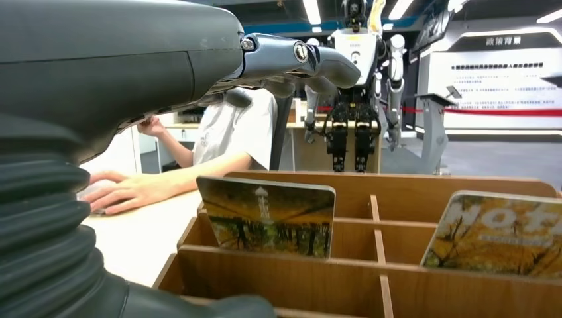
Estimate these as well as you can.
the spot at (495,280) camera range: 107mm
